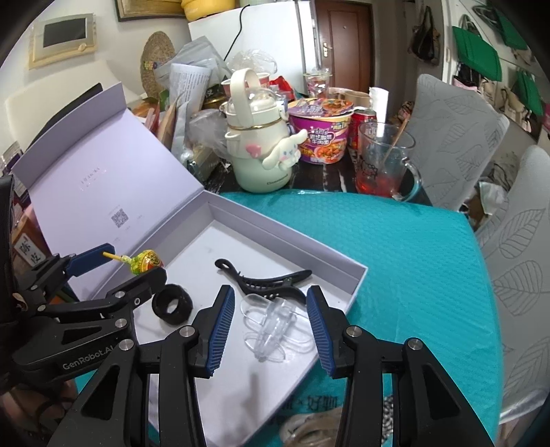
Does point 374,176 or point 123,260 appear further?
point 374,176

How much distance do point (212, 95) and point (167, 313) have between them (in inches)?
18.79

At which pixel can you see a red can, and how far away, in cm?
(361, 127), 25.6 cm

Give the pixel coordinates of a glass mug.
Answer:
[385, 162]

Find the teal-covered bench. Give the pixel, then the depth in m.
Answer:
(412, 248), 0.222 m

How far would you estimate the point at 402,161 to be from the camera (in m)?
0.229

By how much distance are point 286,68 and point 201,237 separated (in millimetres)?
784

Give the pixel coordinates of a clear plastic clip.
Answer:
(271, 327)

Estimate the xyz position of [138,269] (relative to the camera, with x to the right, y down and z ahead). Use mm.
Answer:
(-101, 27, 137)

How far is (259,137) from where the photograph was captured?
0.859 feet

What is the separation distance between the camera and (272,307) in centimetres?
20.7

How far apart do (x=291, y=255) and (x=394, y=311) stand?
0.131 m

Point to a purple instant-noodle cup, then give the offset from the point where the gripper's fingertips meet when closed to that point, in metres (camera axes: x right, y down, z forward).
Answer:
[321,132], offset (0.087, -0.212, 0.199)

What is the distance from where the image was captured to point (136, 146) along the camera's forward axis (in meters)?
0.241

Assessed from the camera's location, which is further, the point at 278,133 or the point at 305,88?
the point at 305,88

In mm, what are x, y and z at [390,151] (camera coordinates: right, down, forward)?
(154, -107, 225)

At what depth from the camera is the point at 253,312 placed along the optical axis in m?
0.209

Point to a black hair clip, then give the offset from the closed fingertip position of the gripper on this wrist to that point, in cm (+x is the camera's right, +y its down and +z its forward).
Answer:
(268,280), offset (-0.3, 1.0, 8.1)

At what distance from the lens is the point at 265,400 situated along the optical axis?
149 millimetres

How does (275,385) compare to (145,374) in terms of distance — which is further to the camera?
(275,385)

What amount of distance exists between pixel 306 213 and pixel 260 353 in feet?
0.600

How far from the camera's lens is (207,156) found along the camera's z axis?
14.20 inches

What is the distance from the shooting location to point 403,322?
0.176 meters
